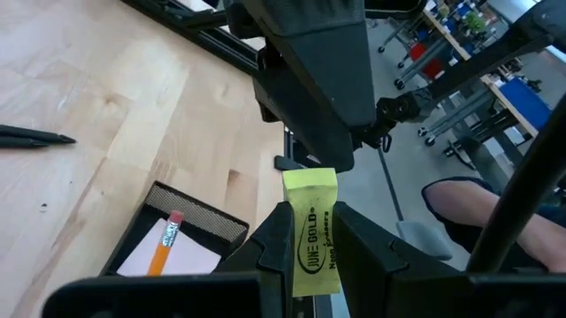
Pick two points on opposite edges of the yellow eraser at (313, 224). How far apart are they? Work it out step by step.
Actual size ≈ 4.8 cm
Opposite edges: (309, 169), (319, 294)
Size in pixels = sqrt((319 - 309)^2 + (294 - 169)^2) = 125 px
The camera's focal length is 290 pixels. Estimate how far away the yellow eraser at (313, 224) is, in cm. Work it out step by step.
Depth = focal length * actual size / size in pixels = 290 * 4.8 / 125 = 11.1 cm
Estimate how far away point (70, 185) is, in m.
0.27
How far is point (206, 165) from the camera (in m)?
0.38
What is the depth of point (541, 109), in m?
2.87
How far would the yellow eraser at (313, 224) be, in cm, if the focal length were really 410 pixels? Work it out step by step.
Depth = focal length * actual size / size in pixels = 410 * 4.8 / 125 = 15.7 cm
